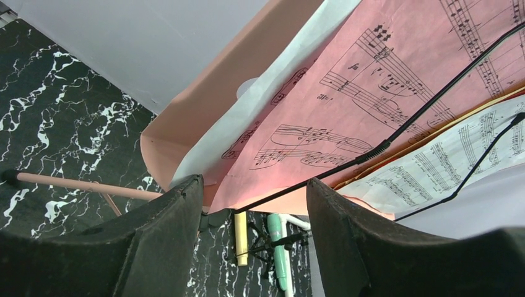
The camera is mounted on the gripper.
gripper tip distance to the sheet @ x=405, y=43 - 4.0 inches
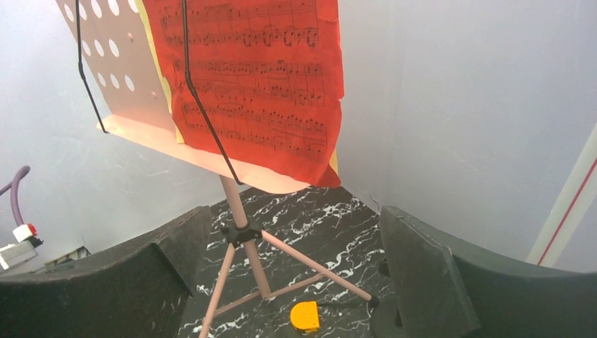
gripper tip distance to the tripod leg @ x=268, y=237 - 15.0 inches
